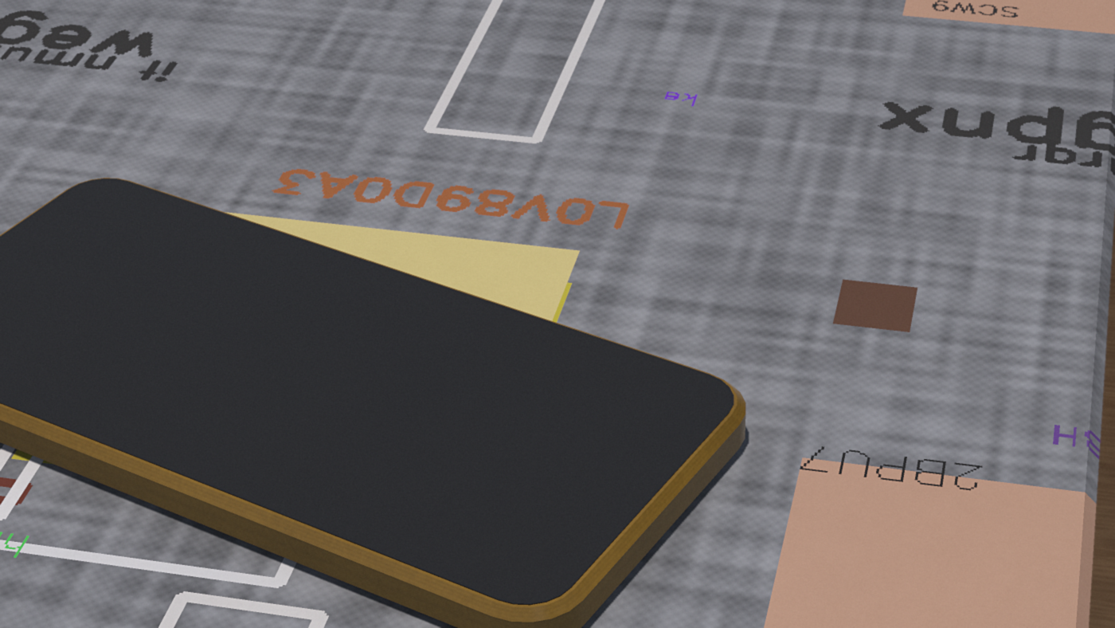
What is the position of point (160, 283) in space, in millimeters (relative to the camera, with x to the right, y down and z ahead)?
(-70, -5, 426)

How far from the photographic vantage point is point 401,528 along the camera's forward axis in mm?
369

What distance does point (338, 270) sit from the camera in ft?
1.407

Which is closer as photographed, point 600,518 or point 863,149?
point 600,518

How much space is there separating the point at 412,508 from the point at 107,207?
10.8 cm

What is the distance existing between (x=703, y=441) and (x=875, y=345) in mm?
50

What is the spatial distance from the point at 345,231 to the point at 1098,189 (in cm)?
14.4

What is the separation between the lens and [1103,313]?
1.413ft

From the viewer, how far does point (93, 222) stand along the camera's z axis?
0.443 metres

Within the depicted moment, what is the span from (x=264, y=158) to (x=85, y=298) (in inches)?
2.61

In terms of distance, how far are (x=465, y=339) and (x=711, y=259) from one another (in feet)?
0.189

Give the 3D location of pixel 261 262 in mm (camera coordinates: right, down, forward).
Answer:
(-53, -9, 431)

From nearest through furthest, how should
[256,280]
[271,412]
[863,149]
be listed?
[271,412] < [256,280] < [863,149]

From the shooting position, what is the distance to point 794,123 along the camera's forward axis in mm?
486

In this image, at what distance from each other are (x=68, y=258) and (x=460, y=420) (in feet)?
0.287

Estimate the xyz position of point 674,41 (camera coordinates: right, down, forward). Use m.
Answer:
(0.025, -0.058, 0.516)

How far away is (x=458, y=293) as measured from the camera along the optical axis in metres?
0.422

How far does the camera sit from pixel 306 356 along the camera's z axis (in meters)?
0.407

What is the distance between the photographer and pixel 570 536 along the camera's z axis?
0.367 metres

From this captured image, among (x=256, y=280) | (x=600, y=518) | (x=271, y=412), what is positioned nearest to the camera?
(x=600, y=518)

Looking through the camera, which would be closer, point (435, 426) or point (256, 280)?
point (435, 426)

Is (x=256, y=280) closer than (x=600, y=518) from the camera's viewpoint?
No

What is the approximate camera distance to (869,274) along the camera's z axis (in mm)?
440
